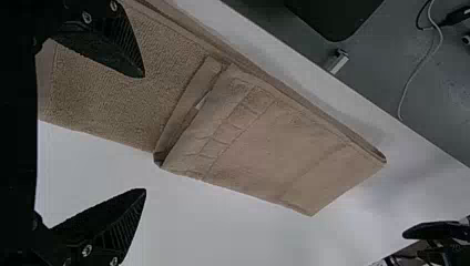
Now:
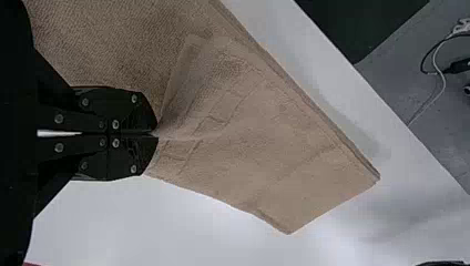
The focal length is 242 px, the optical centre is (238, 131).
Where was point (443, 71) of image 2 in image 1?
[439, 24]
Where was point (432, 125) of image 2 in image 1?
[432, 80]
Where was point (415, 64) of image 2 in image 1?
[410, 21]
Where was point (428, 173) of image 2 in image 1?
[420, 151]
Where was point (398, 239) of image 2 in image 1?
[401, 206]
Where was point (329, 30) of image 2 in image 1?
[318, 12]
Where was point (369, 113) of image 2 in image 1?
[360, 114]
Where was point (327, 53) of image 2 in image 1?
[315, 75]
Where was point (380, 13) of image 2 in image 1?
out of view
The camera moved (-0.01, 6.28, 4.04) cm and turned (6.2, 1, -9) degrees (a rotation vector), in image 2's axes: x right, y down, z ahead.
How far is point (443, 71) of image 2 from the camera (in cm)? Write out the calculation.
In image 1: (439, 24)
Lens distortion: small
With the camera's turn undone = (439, 24) rotated by (-6.2, -1, 9) degrees = (437, 85)
Disparity in y = 85 - 71 = 14 px
Pixels from centre = 85 - 131 = -46 px
Depth = (focal length × move down - pixels from centre × move ahead) / disparity = (242 × 6.28 - (-46) × 4.04) / 14 = (1519.76 - (-185.84)) / 14 = 1705.6 / 14 = 121.8 cm
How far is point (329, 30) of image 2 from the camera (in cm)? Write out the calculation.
In image 1: (318, 12)
Lens distortion: small
With the camera's turn undone = (318, 12) rotated by (-6.2, -1, 9) degrees = (325, 56)
Disparity in y = 56 - 30 = 26 px
Pixels from centre = 56 - 131 = -75 px
Depth = (focal length × move down - pixels from centre × move ahead) / disparity = (242 × 6.28 - (-75) × 4.04) / 26 = (1519.76 - (-303)) / 26 = 1822.76 / 26 = 70.1 cm
